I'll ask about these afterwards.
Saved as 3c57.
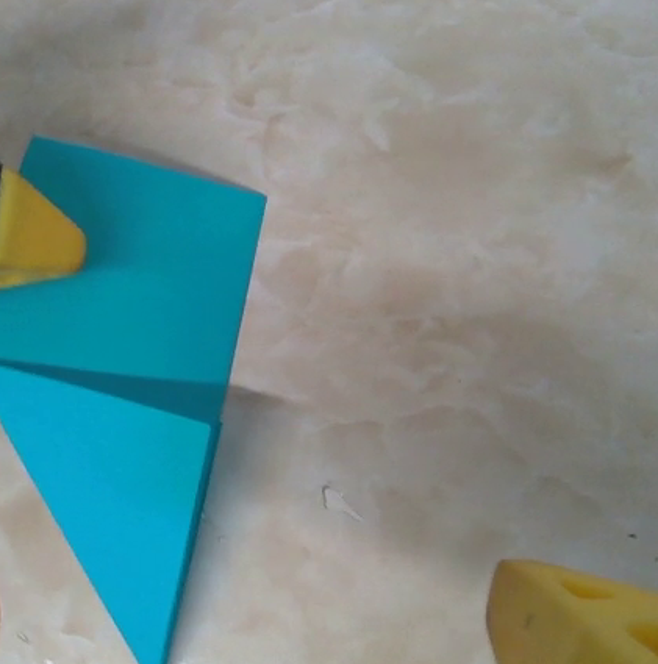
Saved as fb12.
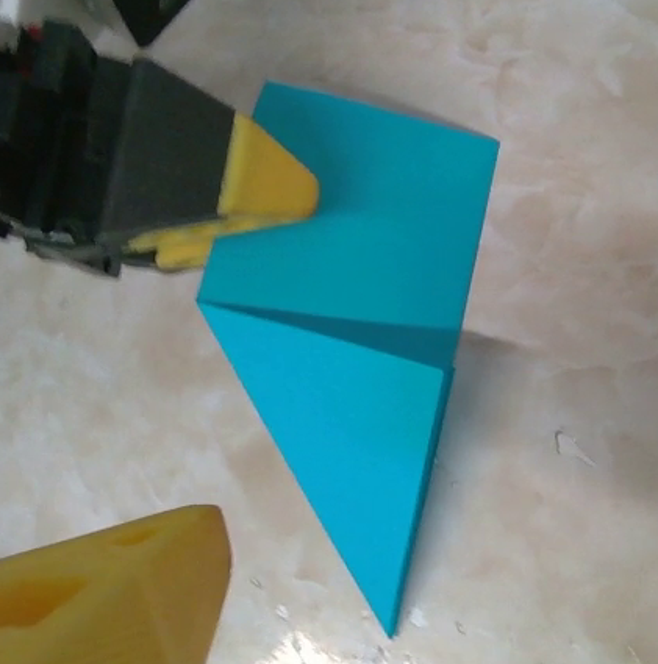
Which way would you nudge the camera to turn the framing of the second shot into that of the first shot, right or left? right
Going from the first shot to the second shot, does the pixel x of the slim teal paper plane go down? no
